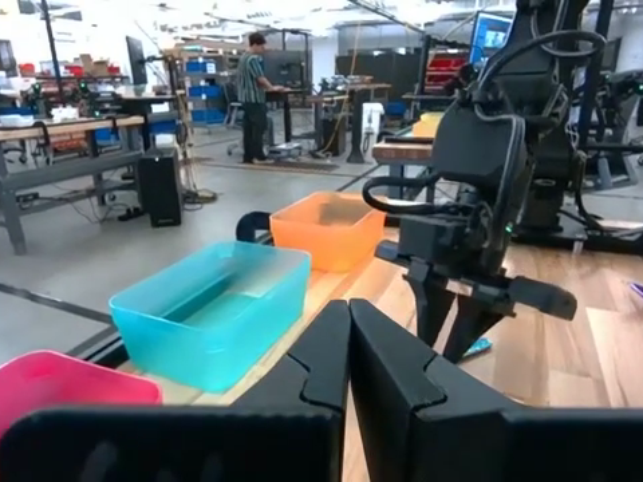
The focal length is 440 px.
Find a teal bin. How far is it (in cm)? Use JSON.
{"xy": [204, 315], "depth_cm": 48.4}
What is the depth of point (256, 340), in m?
0.40
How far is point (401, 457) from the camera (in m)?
0.07
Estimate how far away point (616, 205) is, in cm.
331.9
